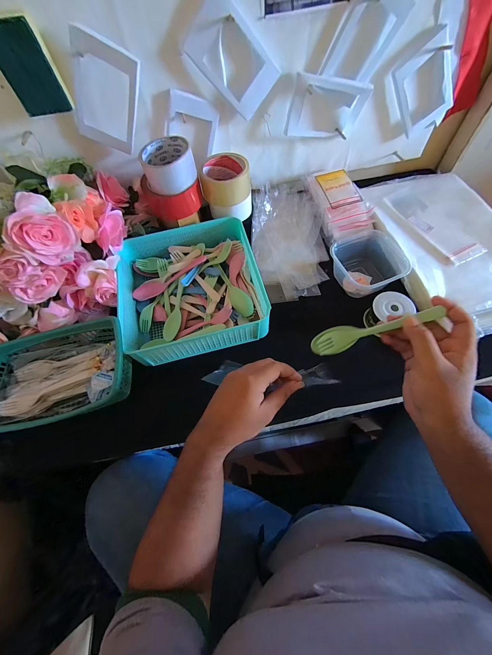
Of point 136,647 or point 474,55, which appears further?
point 474,55

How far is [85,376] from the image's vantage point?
0.417 metres

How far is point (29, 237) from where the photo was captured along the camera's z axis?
34.3 centimetres

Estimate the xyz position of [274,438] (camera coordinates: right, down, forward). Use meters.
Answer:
(0.097, 0.379, 0.873)

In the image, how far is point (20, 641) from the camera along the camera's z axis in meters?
0.396

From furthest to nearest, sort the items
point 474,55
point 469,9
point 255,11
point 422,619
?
point 474,55 → point 469,9 → point 255,11 → point 422,619

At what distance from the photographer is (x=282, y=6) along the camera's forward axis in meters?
0.379

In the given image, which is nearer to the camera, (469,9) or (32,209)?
(32,209)

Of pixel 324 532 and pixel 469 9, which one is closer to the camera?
pixel 324 532

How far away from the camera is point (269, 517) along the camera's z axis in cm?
44.0

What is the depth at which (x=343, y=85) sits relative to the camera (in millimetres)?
455

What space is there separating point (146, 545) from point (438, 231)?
2.336 feet

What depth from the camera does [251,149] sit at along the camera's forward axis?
534mm

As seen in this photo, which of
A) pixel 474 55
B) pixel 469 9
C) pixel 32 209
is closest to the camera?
pixel 32 209

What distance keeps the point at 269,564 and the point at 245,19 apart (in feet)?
2.530

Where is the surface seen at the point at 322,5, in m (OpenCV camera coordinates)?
(0.114, -0.482, 0.384)

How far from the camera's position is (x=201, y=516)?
299 millimetres

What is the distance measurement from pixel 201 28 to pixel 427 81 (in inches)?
16.64

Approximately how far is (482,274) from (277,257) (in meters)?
0.377

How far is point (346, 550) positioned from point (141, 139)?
713 mm

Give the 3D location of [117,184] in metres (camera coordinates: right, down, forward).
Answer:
(-0.246, -0.274, 0.491)

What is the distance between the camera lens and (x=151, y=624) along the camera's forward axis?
0.249 meters

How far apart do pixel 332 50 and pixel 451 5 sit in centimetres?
19.1
